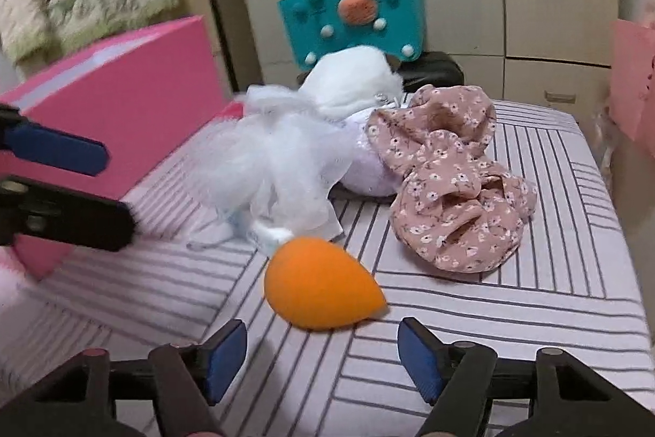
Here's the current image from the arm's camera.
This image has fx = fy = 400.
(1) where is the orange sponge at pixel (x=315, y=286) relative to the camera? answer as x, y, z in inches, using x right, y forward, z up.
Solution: (-0.1, 6.4, -0.8)
